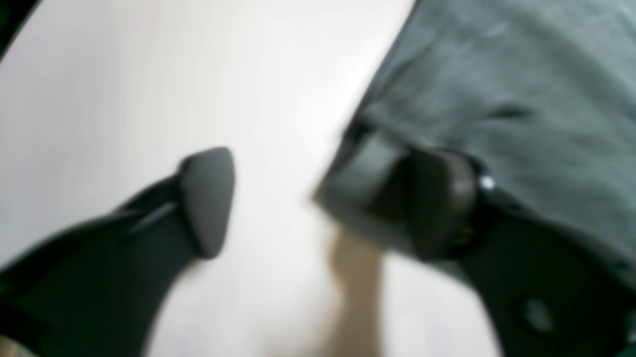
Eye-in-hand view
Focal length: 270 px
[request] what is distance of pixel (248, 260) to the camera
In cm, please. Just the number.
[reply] 12.1
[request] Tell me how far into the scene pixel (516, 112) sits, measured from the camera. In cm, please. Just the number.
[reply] 13.5
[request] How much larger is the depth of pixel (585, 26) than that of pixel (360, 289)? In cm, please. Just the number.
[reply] 2.4
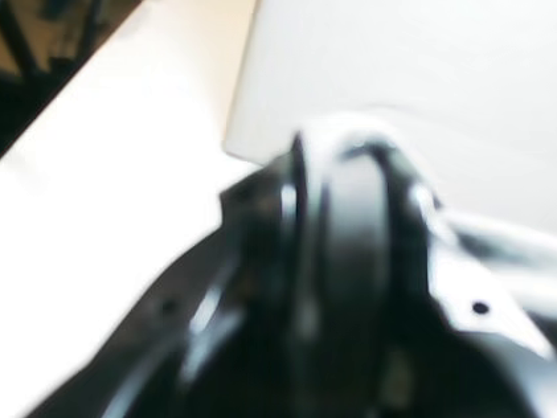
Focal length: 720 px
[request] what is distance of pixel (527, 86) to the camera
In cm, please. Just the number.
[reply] 58.2
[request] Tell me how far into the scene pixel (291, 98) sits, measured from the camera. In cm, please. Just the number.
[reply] 64.4
